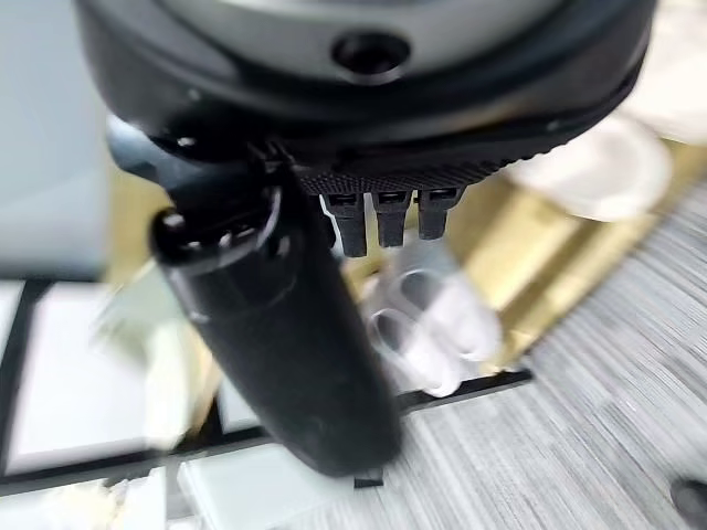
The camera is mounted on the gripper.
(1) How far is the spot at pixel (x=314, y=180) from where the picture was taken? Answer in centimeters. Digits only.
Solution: 7.0
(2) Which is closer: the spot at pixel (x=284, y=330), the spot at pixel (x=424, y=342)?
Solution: spot at pixel (x=284, y=330)
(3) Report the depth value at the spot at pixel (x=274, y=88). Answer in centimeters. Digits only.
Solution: 4.9
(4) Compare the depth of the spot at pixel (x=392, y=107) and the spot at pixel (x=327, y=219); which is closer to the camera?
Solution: spot at pixel (x=392, y=107)
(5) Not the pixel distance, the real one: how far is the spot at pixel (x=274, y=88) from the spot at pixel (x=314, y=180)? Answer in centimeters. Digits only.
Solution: 2.3
